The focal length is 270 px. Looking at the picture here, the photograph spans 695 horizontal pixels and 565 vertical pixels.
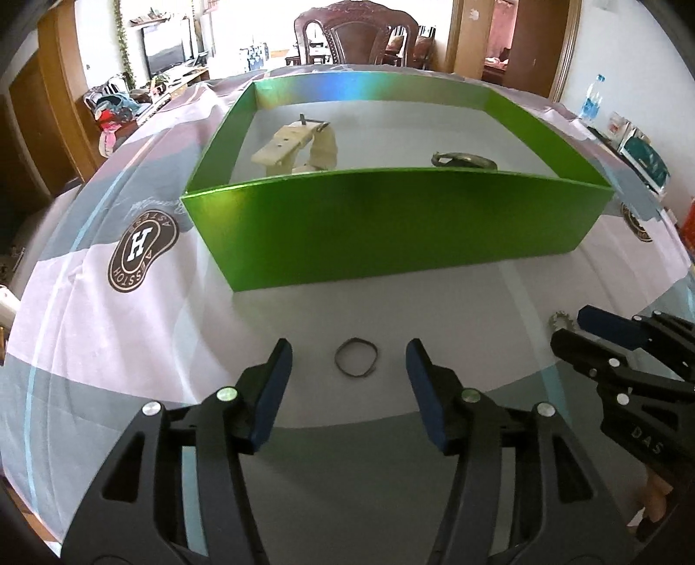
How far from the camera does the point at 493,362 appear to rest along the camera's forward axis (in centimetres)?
12.6

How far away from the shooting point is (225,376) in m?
0.12

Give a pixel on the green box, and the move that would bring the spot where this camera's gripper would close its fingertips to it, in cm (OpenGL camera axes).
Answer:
[391, 230], offset (2.1, 5.6, 0.5)

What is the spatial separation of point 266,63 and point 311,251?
17.847 ft

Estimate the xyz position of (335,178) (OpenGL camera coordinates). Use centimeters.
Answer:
(-0.5, 3.6, -9.6)

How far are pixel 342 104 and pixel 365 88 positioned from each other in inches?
1.22

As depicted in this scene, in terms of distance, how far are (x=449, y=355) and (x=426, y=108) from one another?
0.872ft

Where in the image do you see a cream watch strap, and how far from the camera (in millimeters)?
(300,146), 147 millimeters

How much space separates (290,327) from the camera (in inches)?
5.39

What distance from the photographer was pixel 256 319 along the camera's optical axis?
139 mm

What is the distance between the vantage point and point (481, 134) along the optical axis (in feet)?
0.90

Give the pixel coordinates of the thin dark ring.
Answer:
[356, 357]

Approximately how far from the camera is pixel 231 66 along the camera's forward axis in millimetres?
3203

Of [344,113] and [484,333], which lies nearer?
[484,333]

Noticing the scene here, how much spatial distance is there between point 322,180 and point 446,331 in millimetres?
100

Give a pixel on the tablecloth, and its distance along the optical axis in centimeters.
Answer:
(130, 330), 12.9 centimeters

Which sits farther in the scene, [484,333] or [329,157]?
[329,157]

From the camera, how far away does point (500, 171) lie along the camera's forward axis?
10.2cm

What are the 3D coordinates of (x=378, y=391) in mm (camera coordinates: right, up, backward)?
(15, -55, -119)

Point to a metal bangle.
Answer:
(465,161)

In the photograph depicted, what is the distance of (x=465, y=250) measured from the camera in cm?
14.8

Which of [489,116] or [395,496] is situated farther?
[489,116]
